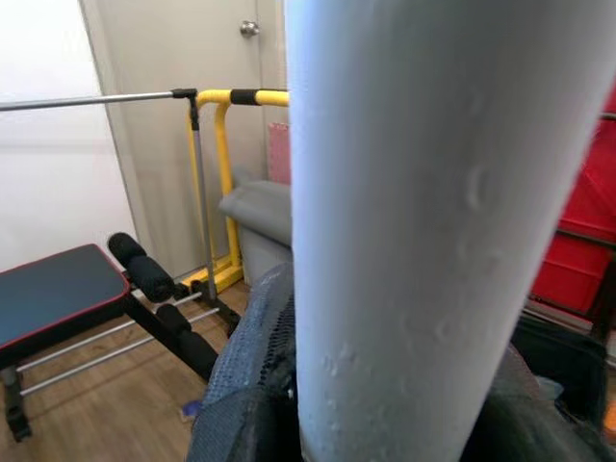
**Which sits closer to the camera, the spot at x=82, y=30 or the spot at x=583, y=339, in this frame?**
Looks like the spot at x=583, y=339.

**Which sits closer to the camera, the handle @ x=413, y=232 or the spot at x=29, y=417, in this frame?**
Looks like the handle @ x=413, y=232.

**Which sits closer to the camera, the spot at x=613, y=310 or the spot at x=560, y=136, in this frame?**
Looks like the spot at x=560, y=136.

**Which sits closer to the camera, the spot at x=430, y=393 or the spot at x=76, y=50, in this frame?**
Looks like the spot at x=430, y=393.

**Report the point-to-point distance between the spot at x=613, y=310 and the handle @ x=413, y=232.**
roughly 105.8 centimetres

**What distance separates the spot at x=76, y=50 from the spot at x=29, y=417?**
That's roughly 94.2 centimetres.

